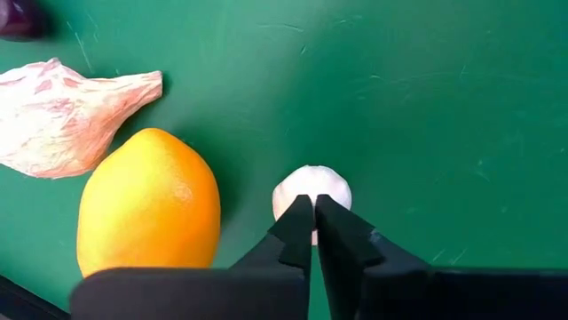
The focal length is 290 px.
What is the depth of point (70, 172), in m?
0.121
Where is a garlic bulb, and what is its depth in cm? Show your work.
Pixel: (314, 180)
Endpoints: (272, 194), (347, 184)
Apparent size = √((347 − 272)² + (194 − 184)²) = 76 px
Actual size ≈ 3.4 cm
Distance = focal length × actual size ÷ apparent size = 290 × 3.4 ÷ 76 = 13.0 cm
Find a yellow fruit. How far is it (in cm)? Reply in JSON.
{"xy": [151, 209], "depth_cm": 9.9}
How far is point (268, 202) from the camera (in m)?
0.147
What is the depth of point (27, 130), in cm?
10.3
